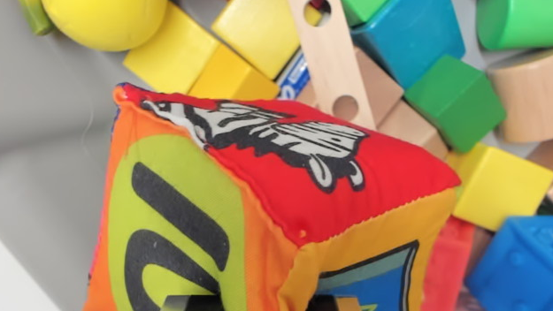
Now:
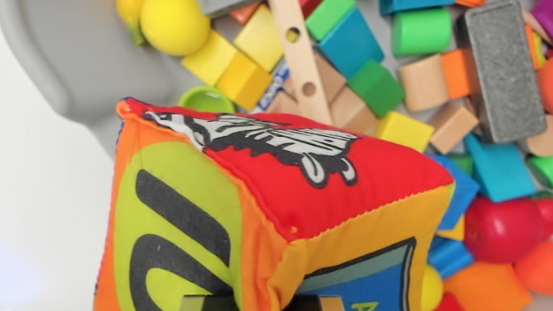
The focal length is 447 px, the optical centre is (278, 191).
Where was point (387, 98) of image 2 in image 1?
[474, 121]
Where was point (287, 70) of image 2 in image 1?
[304, 73]
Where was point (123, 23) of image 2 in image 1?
out of view
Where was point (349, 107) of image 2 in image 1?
[409, 134]
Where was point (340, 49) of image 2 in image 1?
[399, 38]
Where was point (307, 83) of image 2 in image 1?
[341, 96]
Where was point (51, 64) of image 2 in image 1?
out of view
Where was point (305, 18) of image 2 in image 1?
out of view
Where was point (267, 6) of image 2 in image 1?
out of view
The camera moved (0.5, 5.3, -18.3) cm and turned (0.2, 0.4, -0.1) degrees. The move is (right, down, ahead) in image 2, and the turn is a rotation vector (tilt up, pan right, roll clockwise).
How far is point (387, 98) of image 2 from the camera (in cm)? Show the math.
Match in image 1: (474, 121)
Lens distortion: small
With the camera's turn undone = (474, 121) rotated by (-0.2, -0.4, 0.1) degrees = (470, 123)
Parallax in x = 470 - 387 = 83 px
Pixels from centre = 470 - 278 = 192 px
Depth = (focal length * move right - pixels from centre * move ahead) / parallax = (447 * 0.5 - 192 * (-18.3)) / 83 = (223.5 - (-3513.6)) / 83 = 3737.1 / 83 = 45.0 cm
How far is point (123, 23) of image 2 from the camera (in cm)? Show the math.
Match in image 1: out of view, so can't triangulate
Depth by eye: about 41.8 cm
